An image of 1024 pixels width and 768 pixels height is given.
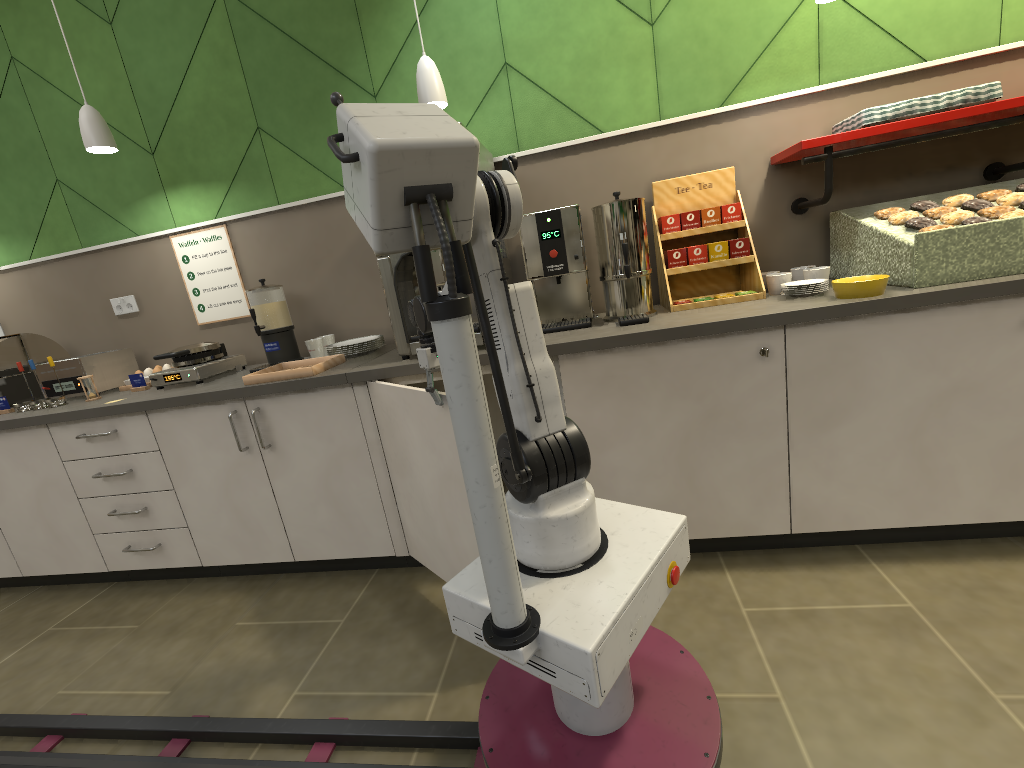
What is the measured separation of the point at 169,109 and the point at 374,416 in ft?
5.850

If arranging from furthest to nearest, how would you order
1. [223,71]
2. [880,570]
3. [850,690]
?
[223,71], [880,570], [850,690]

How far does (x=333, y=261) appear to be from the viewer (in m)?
2.222

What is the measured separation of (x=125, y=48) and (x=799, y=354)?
3034 millimetres

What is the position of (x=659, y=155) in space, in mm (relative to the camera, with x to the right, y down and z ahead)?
(589, -913, 1895)

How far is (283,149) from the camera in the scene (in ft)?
6.976

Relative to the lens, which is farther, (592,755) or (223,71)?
(223,71)

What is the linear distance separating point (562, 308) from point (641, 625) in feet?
4.242

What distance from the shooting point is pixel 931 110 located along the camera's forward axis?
1.502 m

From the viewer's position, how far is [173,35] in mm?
2072

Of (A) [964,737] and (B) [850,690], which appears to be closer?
(A) [964,737]

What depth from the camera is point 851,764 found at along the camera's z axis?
0.996m

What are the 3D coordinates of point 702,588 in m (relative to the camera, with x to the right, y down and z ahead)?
(0.628, 0.674, 1.564)

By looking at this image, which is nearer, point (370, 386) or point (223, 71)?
point (370, 386)

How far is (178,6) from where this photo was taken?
203.7cm

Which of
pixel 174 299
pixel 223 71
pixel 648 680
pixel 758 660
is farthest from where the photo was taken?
pixel 174 299

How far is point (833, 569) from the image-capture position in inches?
60.93

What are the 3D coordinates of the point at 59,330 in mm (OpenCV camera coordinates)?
(-2446, -289, 2564)

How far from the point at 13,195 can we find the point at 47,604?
6.604 feet

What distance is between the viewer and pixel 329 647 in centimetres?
159.0

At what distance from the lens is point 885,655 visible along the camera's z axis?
122.3 centimetres

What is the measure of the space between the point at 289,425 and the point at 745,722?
5.489 ft

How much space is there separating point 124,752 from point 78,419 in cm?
125.2
